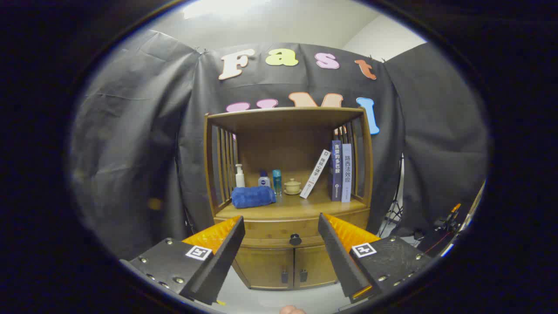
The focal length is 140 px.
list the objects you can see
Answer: A wooden cabinet, a blue towel, a few bottles, a small lidded pot, some books, colored letters, dark curtains and two gripper jaws.
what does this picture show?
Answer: A fisheye view of a gripper facing a wooden cabinet with bottles, a blue towel and books on its shelf.
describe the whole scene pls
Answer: A wooden cabinet stands in front of dark fabric with colorful letters pinned above it. Its open shelf holds a blue towel, bottles, a small lidded pot and a few books, with a drawer and doors below. Two gripper jaws with orange parts and square markers reach in from the bottom.
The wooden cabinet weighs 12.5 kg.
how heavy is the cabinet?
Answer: 12.5 kg
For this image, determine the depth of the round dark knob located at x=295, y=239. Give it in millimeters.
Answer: about 383mm
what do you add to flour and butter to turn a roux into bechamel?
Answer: Milk
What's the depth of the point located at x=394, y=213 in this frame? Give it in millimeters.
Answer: about 1102mm
